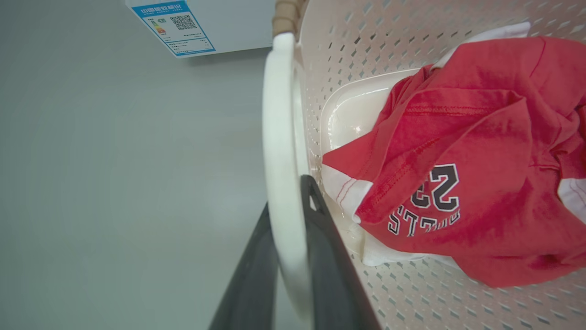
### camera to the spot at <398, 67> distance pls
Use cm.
roughly 19 centimetres

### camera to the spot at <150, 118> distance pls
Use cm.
roughly 30 centimetres

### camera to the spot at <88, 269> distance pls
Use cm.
roughly 28 centimetres

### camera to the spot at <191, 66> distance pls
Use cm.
roughly 31 centimetres

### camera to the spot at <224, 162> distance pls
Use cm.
roughly 29 centimetres

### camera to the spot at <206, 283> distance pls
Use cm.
roughly 27 centimetres

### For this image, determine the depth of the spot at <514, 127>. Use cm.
roughly 13 centimetres

